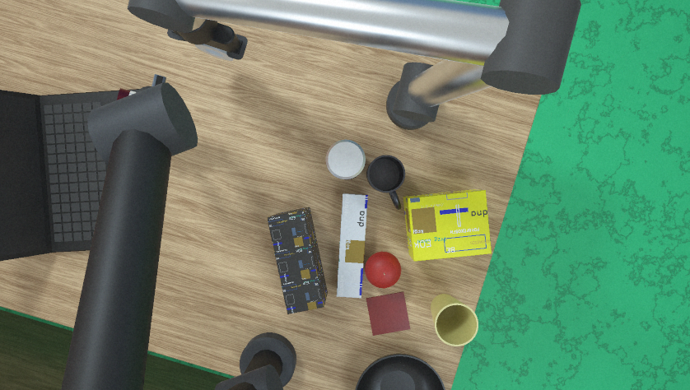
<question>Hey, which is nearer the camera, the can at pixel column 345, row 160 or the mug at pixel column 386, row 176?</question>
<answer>the can</answer>
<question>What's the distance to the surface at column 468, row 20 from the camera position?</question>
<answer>40.4 cm</answer>
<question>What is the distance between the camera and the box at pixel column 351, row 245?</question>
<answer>81.4 cm</answer>
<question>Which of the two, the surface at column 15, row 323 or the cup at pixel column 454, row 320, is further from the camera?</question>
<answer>the surface at column 15, row 323</answer>
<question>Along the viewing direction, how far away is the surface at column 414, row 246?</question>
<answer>77.3 cm</answer>
